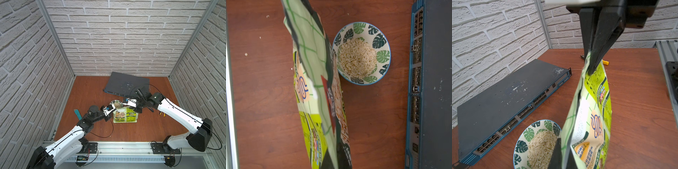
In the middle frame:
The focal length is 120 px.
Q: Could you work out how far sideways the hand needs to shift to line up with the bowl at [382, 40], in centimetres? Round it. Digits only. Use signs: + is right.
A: 10
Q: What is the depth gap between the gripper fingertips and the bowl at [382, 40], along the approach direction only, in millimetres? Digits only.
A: 205
